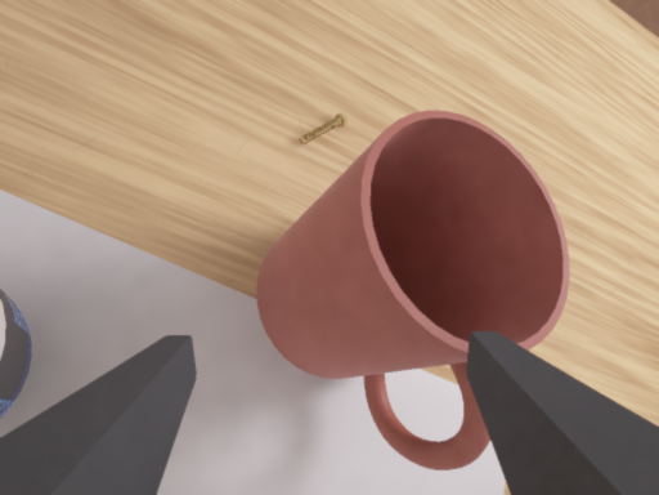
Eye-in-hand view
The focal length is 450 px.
Relative to the camera, the bolt at 324,128 sits at a depth of 265 millimeters.
The photo places the mug at 440,252 at a depth of 218 millimeters.
distance from the surface at 340,420 to the mug at 440,252 is roughly 96 millimeters
Of the surface at 340,420 and the surface at 447,17, the camera is farther from the surface at 447,17.
Depth comparison of the surface at 470,393 and the surface at 408,427: the farther is the surface at 408,427.
